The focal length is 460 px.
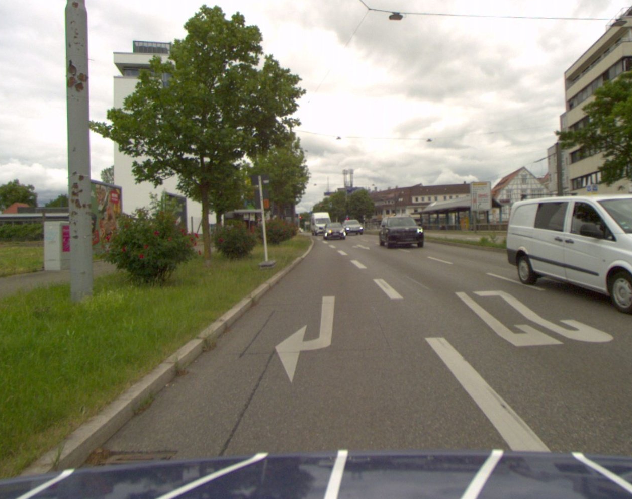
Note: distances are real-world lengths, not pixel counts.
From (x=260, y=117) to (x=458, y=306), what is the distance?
8.46 metres

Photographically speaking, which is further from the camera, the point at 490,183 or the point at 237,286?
the point at 490,183

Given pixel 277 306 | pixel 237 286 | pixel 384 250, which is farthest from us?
pixel 384 250

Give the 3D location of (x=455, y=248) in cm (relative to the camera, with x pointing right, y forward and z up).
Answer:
(714, 2259, 5)

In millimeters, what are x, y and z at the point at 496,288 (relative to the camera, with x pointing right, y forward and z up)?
(4231, 10411, -888)

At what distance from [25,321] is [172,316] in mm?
2057

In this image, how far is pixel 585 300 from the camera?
7.52m

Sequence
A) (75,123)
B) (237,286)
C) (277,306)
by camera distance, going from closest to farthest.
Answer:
(75,123), (277,306), (237,286)

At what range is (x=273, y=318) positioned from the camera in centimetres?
810

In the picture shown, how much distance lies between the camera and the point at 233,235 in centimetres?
1753

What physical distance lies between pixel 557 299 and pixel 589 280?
137cm

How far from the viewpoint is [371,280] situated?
41.5 feet

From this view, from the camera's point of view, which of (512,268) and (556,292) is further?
(512,268)

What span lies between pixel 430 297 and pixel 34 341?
7.01 meters

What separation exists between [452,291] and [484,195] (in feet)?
129

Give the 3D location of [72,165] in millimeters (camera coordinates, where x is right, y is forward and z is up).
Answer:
(-4121, 8044, 1446)

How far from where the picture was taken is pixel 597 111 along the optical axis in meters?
29.4

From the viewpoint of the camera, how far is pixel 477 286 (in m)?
10.8

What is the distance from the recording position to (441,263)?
53.8 feet

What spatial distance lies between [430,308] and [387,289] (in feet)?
8.25

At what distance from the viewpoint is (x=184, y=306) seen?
27.3 feet

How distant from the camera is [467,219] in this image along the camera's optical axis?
210 ft

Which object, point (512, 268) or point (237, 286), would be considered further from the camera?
point (237, 286)
